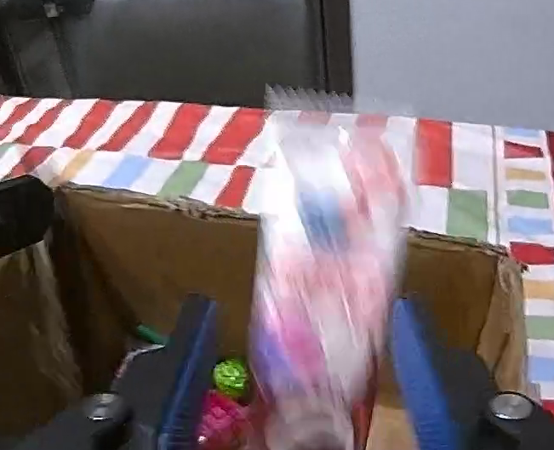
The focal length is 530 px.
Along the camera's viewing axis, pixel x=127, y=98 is 0.755 m out.
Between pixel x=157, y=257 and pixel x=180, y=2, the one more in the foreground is pixel x=157, y=257.
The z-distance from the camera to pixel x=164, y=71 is 0.728 m.
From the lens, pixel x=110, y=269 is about 0.309 m away.
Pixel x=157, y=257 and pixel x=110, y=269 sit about 0.047 m from each other.
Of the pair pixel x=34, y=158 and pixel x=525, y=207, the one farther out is pixel x=34, y=158.
